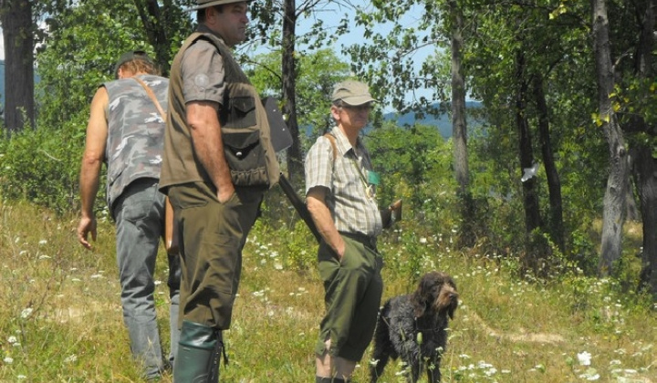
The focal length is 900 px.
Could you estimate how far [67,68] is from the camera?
17.6m

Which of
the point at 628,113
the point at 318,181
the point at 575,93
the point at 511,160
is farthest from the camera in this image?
the point at 511,160

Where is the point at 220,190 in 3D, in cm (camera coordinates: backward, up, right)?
(-386, 1, -46)

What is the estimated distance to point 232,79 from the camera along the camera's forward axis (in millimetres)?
3984

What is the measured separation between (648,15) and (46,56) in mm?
20720

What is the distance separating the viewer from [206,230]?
390cm

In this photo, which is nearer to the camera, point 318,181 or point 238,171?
point 238,171

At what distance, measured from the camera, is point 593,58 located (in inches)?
698

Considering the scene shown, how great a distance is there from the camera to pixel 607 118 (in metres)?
13.4

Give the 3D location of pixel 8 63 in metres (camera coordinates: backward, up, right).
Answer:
(-26.70, 3.82, -9.52)

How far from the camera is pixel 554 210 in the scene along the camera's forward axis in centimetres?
1900

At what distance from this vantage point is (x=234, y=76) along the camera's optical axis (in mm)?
4004

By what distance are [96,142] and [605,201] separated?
34.3 feet

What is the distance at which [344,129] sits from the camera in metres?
5.34

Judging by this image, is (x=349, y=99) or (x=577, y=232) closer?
(x=349, y=99)

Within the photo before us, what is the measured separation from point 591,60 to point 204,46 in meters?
15.5

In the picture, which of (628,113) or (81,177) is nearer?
(81,177)

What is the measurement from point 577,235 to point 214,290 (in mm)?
15644

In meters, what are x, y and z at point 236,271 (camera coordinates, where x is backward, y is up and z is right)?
(-4.01, -0.36, -0.41)

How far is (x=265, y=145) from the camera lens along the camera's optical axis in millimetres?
4027

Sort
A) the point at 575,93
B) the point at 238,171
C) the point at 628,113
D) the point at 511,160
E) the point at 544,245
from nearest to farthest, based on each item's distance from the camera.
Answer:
the point at 238,171, the point at 628,113, the point at 544,245, the point at 575,93, the point at 511,160

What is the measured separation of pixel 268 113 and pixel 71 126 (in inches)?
404

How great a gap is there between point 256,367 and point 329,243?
1400mm
